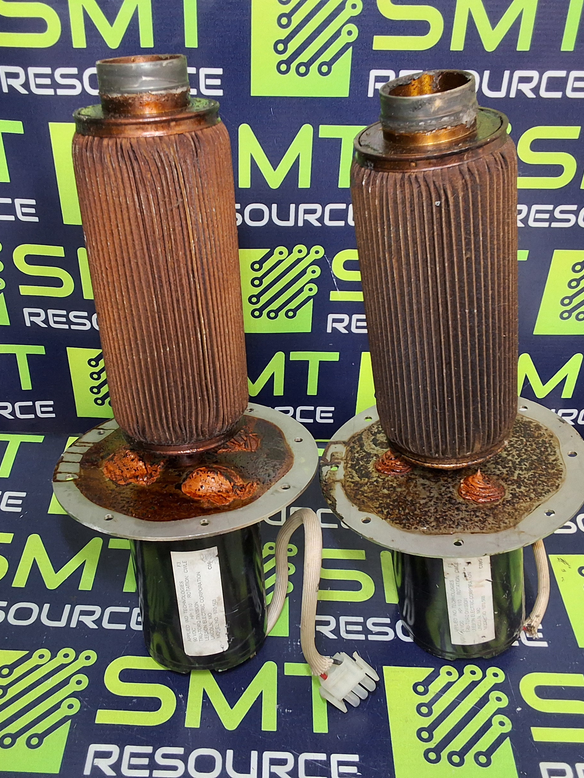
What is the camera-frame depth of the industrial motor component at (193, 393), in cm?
40.9
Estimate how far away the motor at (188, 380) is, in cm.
40.9
